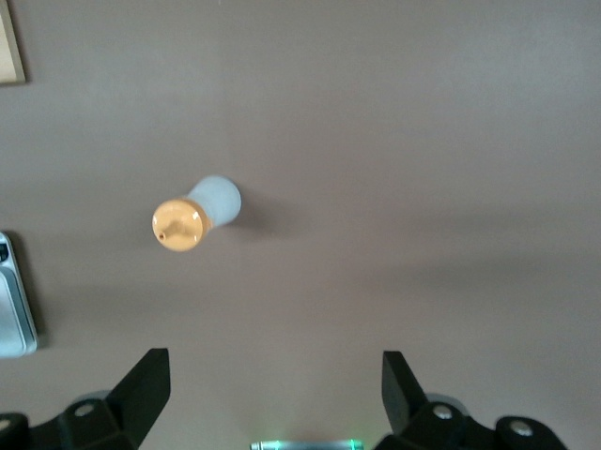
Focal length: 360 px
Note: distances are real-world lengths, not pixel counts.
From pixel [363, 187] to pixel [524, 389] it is 42.8 cm.
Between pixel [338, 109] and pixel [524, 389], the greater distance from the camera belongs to pixel [524, 389].
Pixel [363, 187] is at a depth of 51.2 cm.
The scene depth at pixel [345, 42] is 46.7 cm.
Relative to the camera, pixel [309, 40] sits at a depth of 46.9 cm.
